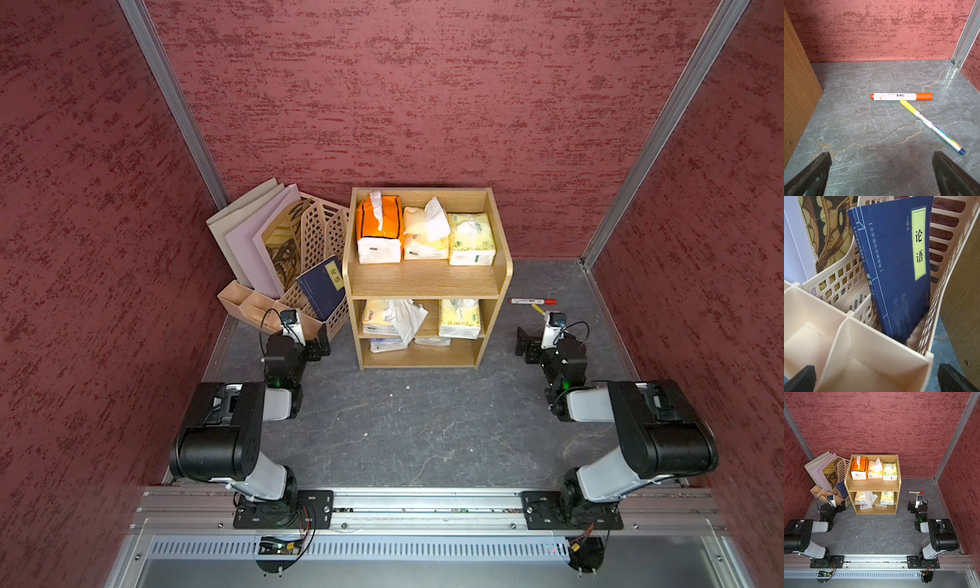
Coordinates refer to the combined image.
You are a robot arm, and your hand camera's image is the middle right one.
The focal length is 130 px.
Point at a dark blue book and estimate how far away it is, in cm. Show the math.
Pixel: (899, 263)
Edge pixels: (890, 201), (913, 329)
Apparent size = sqrt((913 - 890)**2 + (329 - 201)**2) = 130 px
Real size ~ 18.2 cm
Distance from the camera = focal length * real size / apparent size = 130 * 18.2 / 130 = 18.2 cm
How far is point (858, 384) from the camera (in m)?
0.163
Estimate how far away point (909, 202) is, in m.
0.159
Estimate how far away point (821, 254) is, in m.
0.185
